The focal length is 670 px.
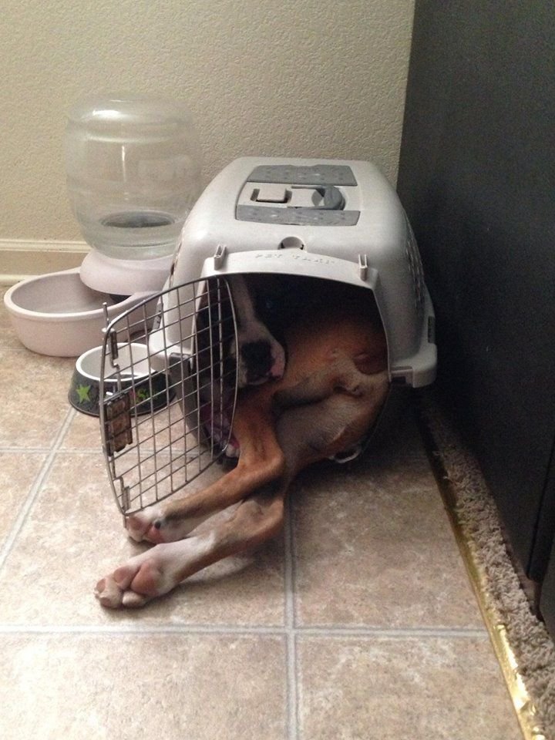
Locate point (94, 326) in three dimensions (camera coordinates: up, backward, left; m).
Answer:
(0.09, -1.45, 0.40)

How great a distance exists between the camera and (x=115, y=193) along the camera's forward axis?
168 centimetres

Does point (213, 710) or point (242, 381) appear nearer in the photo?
point (213, 710)

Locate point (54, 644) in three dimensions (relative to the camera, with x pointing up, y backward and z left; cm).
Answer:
(-33, -79, 27)

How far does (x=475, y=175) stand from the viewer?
1.01m

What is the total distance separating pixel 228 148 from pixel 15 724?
1.36 metres

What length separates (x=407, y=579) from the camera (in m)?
0.90

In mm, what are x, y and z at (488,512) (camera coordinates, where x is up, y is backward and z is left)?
(-214, -999, -317)

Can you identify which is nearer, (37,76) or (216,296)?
(216,296)

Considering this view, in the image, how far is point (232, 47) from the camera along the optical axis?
1581 millimetres

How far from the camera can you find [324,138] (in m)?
1.67

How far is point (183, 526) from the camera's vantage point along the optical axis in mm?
918

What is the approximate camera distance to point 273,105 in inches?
64.4

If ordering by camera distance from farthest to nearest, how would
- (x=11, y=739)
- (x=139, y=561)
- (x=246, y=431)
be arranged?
(x=246, y=431), (x=139, y=561), (x=11, y=739)

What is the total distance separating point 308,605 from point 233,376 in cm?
40

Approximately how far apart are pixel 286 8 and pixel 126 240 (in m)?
0.66

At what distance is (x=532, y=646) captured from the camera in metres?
0.78

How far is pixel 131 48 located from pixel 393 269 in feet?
3.31

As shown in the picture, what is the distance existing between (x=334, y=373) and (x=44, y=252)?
1.09 meters

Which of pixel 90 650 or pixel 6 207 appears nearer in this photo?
pixel 90 650

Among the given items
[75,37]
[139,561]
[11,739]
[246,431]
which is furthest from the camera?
[75,37]

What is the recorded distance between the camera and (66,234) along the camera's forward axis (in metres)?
1.81

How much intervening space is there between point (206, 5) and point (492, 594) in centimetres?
140
